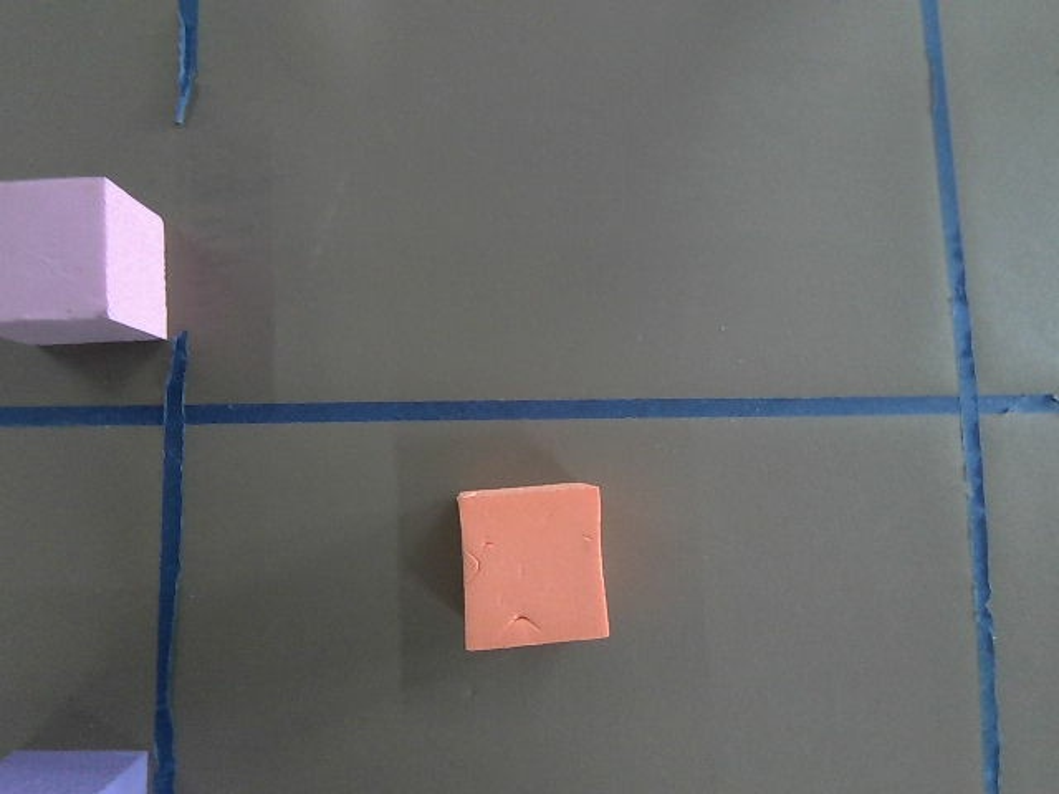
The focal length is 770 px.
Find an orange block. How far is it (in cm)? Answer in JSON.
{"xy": [535, 591], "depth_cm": 31.3}
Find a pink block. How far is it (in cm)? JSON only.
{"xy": [83, 248], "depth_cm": 31.3}
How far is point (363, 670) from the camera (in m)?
0.36
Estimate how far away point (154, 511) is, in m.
0.36
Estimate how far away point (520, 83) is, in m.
0.40
